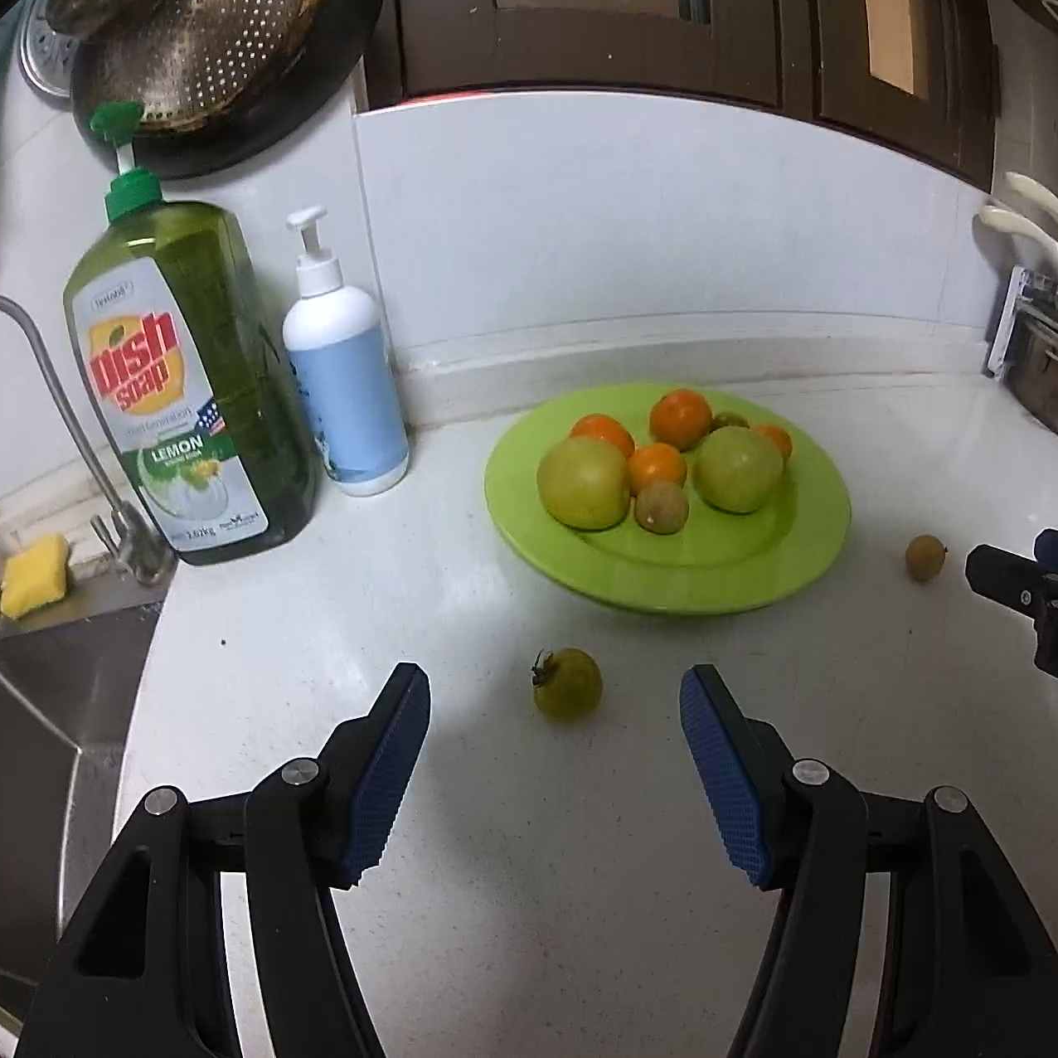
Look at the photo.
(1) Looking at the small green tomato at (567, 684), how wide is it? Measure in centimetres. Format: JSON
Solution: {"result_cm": 2.8}
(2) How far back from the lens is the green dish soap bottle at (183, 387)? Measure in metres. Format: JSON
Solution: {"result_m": 0.204}
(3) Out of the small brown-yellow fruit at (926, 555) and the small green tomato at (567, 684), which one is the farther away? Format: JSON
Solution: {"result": "small brown-yellow fruit"}
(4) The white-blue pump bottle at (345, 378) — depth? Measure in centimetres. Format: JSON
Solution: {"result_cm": 26.4}
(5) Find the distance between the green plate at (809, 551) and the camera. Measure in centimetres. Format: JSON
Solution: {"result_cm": 24.5}
